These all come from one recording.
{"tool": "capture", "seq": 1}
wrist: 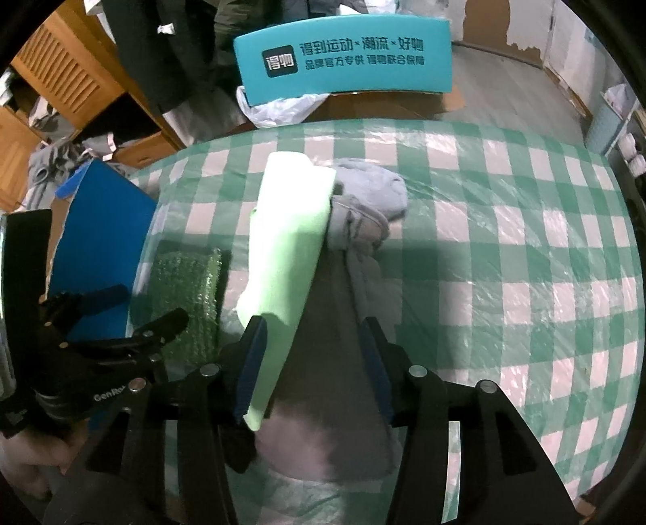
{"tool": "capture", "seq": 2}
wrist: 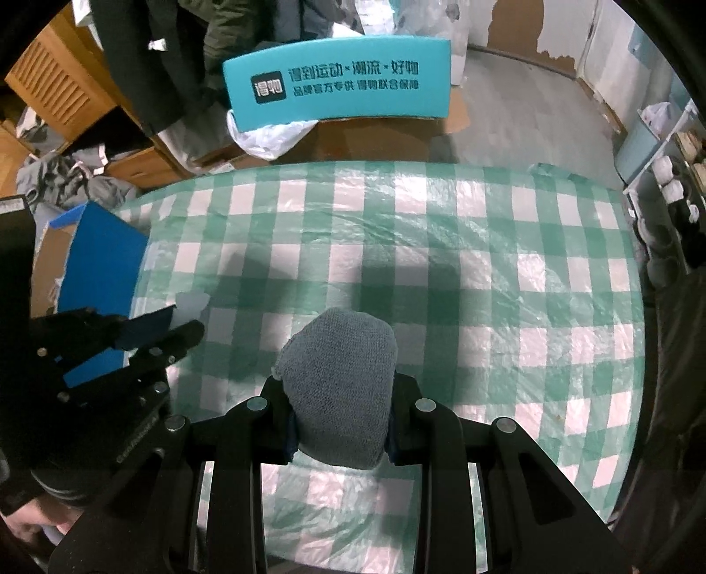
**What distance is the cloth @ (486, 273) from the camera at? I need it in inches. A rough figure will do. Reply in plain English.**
About 9 inches.

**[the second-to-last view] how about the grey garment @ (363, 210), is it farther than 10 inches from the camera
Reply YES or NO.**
NO

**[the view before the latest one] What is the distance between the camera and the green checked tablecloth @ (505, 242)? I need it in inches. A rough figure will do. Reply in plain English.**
The depth is 7 inches.

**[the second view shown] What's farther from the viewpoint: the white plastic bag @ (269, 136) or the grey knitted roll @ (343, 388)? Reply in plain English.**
I'd go with the white plastic bag.

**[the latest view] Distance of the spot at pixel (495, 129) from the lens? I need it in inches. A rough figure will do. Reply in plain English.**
I'd say 27 inches.

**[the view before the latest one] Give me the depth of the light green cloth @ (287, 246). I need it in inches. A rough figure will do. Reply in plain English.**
Depth: 5 inches.

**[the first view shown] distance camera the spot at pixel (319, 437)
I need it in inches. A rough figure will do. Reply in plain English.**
Its depth is about 5 inches.

